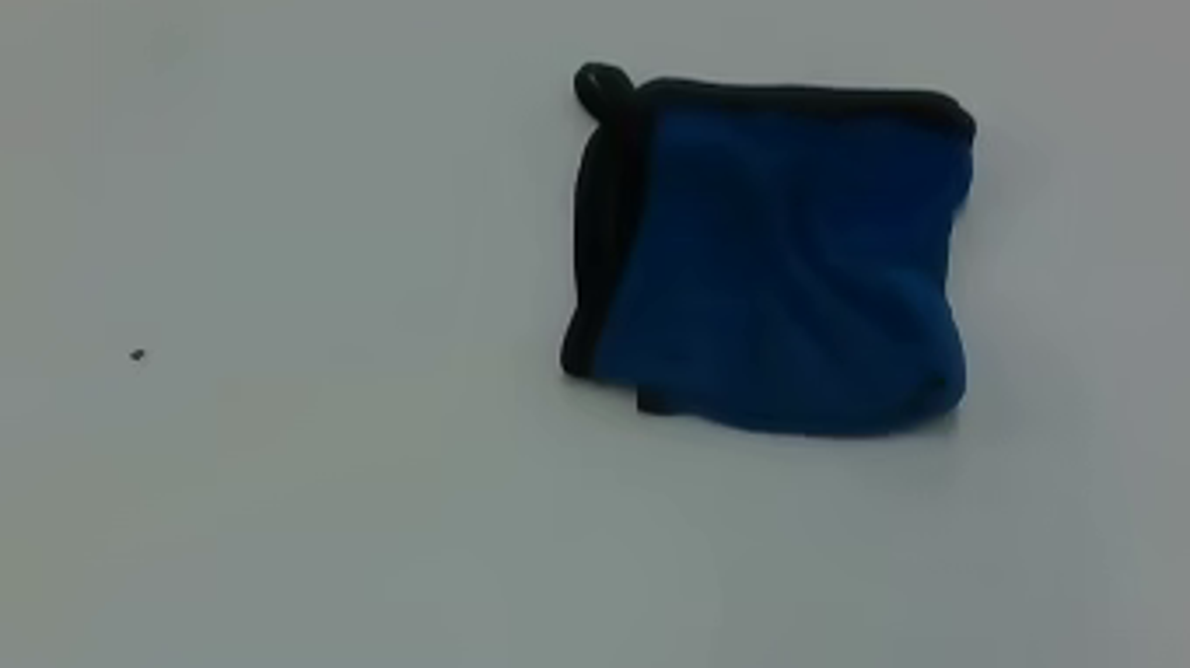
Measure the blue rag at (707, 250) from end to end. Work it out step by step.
True size ~ 10.2 cm
Edges: (574, 244), (948, 263)
Size in the image = sqrt((948 - 574)**2 + (263 - 244)**2) = 374 px
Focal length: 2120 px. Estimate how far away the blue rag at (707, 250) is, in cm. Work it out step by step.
Distance = focal length * true size / size in the image = 2120 * 10.2 / 374 = 57.8 cm
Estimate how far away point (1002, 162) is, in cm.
60.6
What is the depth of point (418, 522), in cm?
56.2
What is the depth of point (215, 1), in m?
0.659
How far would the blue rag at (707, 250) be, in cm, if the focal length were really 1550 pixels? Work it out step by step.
Distance = focal length * true size / size in the image = 1550 * 10.2 / 374 = 42.3 cm
